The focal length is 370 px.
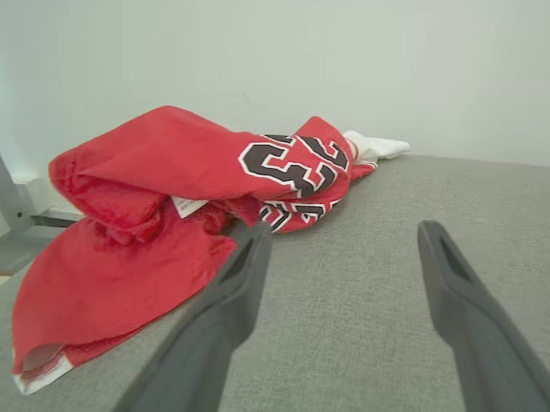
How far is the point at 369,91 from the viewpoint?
62.9cm

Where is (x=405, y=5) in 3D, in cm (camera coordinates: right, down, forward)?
(19.8, -30.6, 55.3)

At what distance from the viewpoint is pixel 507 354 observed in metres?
0.063

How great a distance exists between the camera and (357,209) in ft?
1.123

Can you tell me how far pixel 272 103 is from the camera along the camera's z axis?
703 mm

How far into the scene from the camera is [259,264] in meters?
0.099

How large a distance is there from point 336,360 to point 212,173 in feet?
0.524

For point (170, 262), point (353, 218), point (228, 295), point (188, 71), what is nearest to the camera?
point (228, 295)

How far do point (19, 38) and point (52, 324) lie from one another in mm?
782

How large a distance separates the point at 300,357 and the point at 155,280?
0.121m

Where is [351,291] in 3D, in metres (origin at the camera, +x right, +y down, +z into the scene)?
(0.054, 0.061, 0.259)

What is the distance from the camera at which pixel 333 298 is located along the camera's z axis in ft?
0.843

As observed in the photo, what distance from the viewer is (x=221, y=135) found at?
0.313 metres

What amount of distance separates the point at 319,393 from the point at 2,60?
3.166 ft

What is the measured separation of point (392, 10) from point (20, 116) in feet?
2.698

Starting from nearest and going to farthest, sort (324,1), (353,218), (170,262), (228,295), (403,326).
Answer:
(228,295)
(403,326)
(170,262)
(353,218)
(324,1)

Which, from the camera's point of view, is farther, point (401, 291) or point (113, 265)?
point (113, 265)

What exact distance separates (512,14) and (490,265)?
1.471 feet

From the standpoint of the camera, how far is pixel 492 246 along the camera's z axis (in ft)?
0.908

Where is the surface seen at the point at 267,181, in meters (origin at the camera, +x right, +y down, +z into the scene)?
(-0.004, -0.017, 0.281)

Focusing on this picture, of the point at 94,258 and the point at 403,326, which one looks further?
the point at 94,258

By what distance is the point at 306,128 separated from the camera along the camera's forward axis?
404 mm

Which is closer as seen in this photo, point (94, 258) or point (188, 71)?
point (94, 258)
